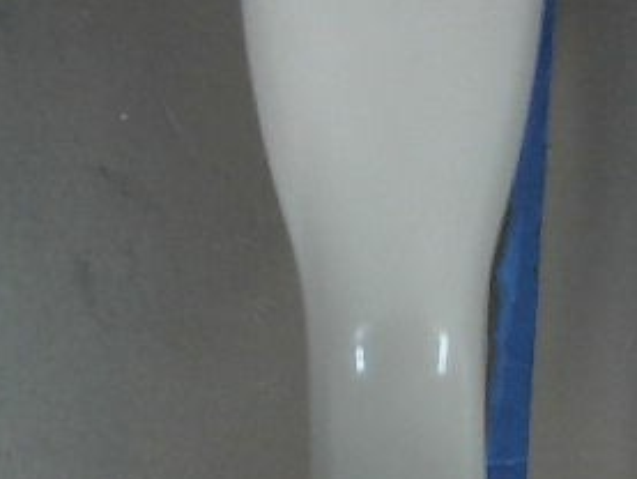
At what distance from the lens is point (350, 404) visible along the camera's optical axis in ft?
0.407

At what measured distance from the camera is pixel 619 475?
0.787 feet

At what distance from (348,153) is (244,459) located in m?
0.131

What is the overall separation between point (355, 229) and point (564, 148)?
0.358ft

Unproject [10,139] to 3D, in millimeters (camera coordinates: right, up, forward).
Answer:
(-63, 20, 220)

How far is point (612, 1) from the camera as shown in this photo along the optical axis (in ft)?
0.701

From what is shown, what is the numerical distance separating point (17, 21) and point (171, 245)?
5.4cm

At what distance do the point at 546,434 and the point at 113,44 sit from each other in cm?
12.5

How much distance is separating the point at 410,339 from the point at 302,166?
2.4cm

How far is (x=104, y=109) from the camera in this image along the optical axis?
21.8 cm

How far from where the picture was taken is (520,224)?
22.4cm

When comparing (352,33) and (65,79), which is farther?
(65,79)

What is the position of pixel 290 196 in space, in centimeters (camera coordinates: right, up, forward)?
(-0.3, 0.5, 12.8)

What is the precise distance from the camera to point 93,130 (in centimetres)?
21.9

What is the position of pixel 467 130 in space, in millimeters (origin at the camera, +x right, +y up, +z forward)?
(17, 13, 125)

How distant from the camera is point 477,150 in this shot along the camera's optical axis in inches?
4.95

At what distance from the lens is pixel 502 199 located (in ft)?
0.427

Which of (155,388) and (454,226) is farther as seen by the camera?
(155,388)

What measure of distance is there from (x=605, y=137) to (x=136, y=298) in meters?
0.104

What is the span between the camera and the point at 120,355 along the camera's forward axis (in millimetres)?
232
